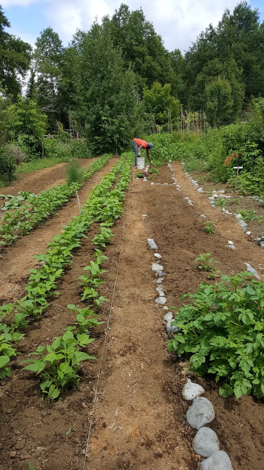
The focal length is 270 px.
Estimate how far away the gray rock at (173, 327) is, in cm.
291.2
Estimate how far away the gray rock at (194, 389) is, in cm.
218.9
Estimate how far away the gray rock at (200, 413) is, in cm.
199.6
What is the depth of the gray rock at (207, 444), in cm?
182.3
